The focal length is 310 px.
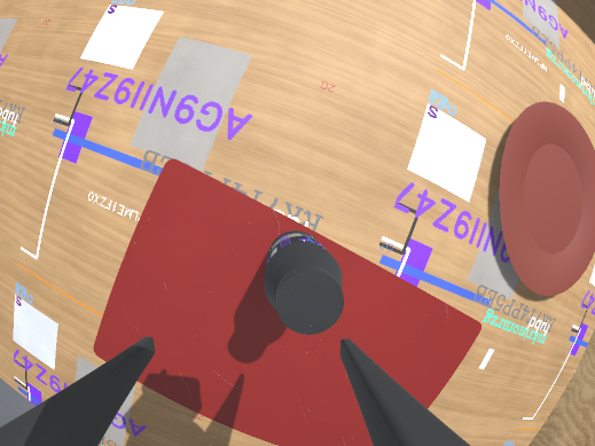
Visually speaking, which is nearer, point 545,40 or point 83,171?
point 83,171

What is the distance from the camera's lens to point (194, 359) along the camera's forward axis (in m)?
0.245

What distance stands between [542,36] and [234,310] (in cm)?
48.4

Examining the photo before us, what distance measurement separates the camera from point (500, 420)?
0.280m

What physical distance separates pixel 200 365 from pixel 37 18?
0.434 meters

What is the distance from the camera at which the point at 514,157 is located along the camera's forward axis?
0.794ft

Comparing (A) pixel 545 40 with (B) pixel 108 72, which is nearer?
(B) pixel 108 72

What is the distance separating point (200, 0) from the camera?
224 millimetres

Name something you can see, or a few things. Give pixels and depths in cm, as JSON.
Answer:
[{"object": "bottle", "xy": [305, 286], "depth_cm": 13.0}, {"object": "plate", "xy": [550, 198], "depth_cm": 25.7}]

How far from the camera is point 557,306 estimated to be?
273 millimetres

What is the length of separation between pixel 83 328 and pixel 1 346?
0.165 m

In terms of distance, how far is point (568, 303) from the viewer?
0.901 ft

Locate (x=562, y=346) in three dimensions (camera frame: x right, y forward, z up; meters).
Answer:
(0.363, 0.280, -0.162)

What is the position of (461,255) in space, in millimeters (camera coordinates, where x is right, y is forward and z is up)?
(153, 256, -29)

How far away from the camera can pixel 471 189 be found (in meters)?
0.253

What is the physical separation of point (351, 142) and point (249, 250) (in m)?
0.121

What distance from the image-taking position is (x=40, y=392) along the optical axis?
0.236 m
